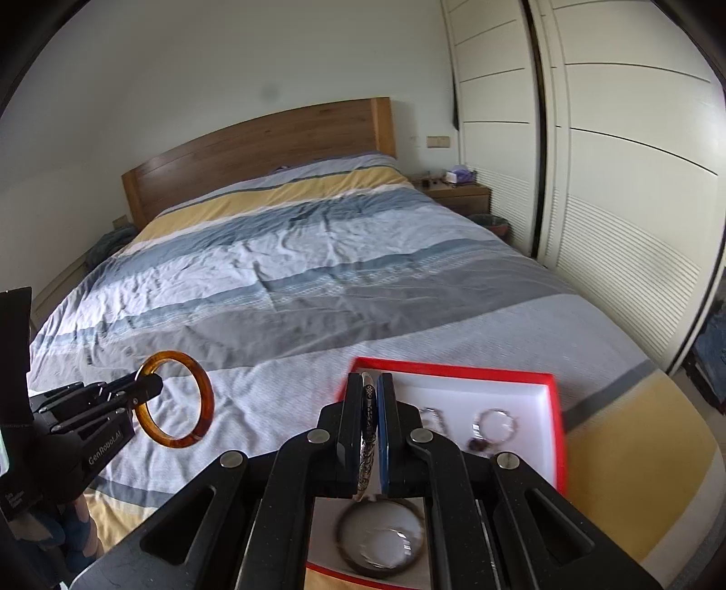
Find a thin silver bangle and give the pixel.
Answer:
(370,440)

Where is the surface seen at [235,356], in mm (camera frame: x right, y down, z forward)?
(-192, 68, 365)

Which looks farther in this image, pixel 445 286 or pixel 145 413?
pixel 445 286

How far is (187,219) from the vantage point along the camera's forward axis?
3.723 ft

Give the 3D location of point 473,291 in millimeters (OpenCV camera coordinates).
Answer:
(167, -29, 431)

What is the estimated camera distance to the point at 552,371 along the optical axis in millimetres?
276

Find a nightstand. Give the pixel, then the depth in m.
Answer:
(460, 195), 1.480 m

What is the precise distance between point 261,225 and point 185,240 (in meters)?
0.373

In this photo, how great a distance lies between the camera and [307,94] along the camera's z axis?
4.309 ft

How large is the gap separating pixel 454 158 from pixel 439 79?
603 mm

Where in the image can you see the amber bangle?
[177,399]

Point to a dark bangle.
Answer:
(380,537)

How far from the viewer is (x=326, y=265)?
1.895ft

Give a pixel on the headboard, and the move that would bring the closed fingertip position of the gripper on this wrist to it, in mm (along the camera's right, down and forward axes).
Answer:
[259, 149], offset (-665, -995, 1269)

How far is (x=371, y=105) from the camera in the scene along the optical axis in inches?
54.44

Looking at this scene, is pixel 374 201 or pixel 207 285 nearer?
pixel 207 285

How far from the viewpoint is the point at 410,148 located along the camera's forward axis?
1.635 m

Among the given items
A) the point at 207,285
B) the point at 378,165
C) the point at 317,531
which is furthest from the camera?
the point at 378,165

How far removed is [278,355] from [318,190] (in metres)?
1.057

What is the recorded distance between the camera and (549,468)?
0.593 feet

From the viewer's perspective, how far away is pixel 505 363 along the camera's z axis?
298 mm

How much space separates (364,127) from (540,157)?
1030mm
